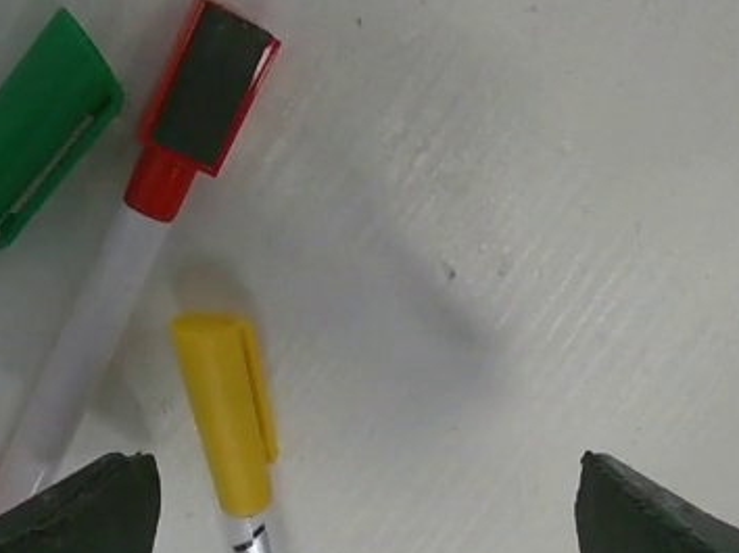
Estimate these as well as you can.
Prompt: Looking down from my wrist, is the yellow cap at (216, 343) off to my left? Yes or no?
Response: yes

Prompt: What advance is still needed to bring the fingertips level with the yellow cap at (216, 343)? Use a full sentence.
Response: In the gripper's forward direction, the gap from the tips to the yellow cap at (216, 343) measures 0.6 in.

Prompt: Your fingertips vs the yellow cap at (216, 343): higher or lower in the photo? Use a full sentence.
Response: In the photo, the fingertips appear lower than the yellow cap at (216, 343).

